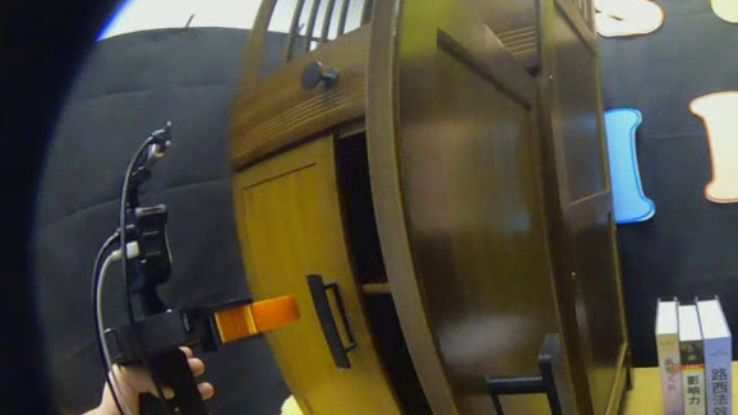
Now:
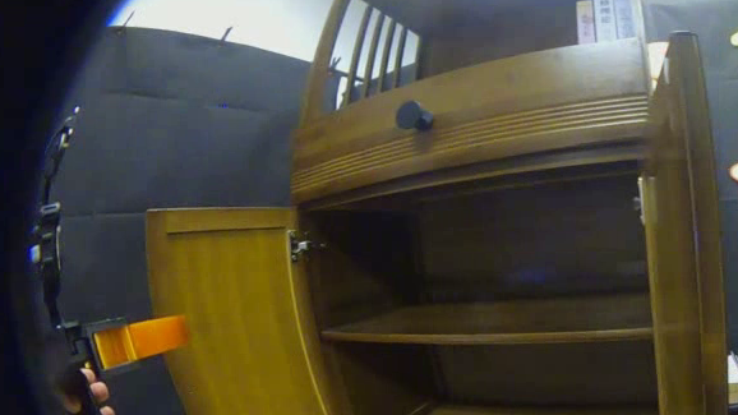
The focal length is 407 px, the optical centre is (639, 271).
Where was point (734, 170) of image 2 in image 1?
[694, 104]
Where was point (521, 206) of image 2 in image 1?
hidden
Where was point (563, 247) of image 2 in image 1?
hidden
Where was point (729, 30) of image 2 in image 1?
out of view
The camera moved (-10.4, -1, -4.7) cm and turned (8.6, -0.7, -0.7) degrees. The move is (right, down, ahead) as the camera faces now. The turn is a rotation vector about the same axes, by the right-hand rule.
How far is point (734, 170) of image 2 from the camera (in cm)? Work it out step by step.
Same point in image 1: (694, 104)
Lens distortion: too large to triangulate
Depth ≈ 96.7 cm
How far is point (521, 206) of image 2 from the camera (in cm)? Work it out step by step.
Same point in image 1: hidden, so can't triangulate
Depth ≈ 73.3 cm
